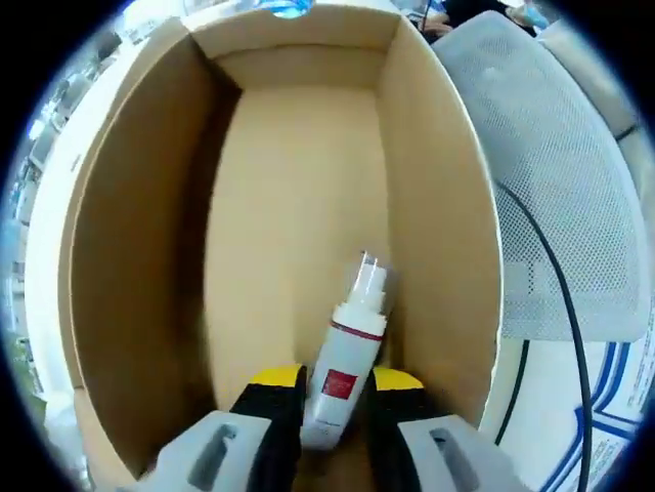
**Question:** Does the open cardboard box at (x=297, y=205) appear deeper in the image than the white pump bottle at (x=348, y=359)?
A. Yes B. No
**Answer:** A

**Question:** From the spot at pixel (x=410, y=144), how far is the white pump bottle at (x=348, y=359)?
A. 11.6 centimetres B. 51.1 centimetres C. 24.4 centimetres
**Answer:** A

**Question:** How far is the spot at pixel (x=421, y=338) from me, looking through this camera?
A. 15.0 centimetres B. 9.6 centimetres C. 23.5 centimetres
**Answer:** B

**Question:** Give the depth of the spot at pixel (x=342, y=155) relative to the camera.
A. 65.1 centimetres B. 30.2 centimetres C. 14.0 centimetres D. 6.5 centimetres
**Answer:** C

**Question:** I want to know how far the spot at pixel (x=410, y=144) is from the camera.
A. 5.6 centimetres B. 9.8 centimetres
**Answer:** B

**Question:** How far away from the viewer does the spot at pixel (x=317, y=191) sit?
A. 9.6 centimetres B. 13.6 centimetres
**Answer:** B

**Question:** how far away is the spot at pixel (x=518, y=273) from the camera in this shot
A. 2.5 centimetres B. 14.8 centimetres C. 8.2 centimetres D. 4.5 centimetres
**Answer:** B

